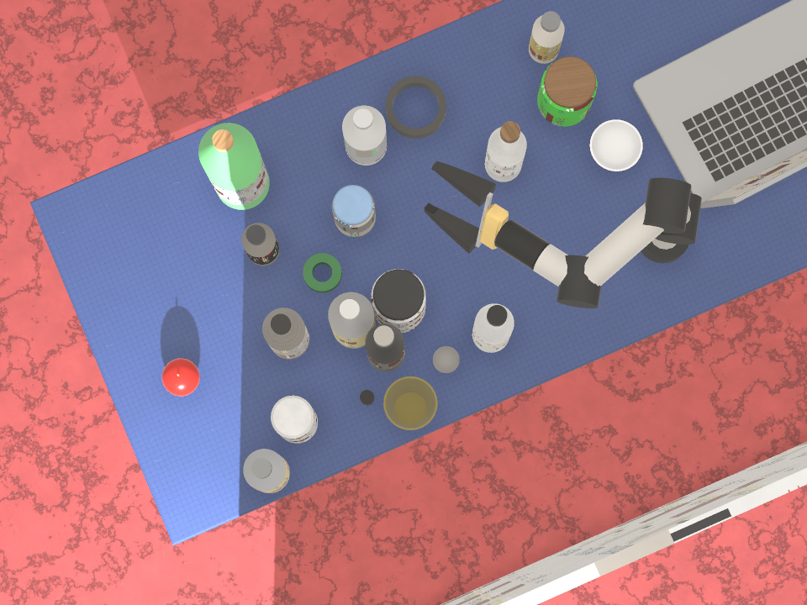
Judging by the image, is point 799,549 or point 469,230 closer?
point 469,230

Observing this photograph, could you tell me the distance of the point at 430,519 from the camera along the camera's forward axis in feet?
11.999

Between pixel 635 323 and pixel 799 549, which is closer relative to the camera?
pixel 635 323

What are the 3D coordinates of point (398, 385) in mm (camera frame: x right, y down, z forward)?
(-8, 128, 2852)

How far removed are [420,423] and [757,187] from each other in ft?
2.079

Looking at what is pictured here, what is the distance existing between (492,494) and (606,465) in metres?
0.235

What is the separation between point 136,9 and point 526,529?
1.332 metres

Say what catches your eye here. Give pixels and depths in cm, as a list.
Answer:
- can (294, 419): 280.5 cm
- bottle (493, 328): 275.3 cm

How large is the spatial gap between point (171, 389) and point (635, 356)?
115.9 cm

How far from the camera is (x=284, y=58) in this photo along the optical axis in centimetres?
379.1

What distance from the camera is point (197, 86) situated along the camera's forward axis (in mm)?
3784

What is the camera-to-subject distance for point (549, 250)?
2.782m

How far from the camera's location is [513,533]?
11.983 ft

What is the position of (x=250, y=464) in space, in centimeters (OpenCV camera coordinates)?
(-23.2, 24.5, 278.8)

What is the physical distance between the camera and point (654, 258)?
9.612 feet

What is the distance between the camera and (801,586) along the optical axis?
3.634 meters

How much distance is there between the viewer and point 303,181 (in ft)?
9.781
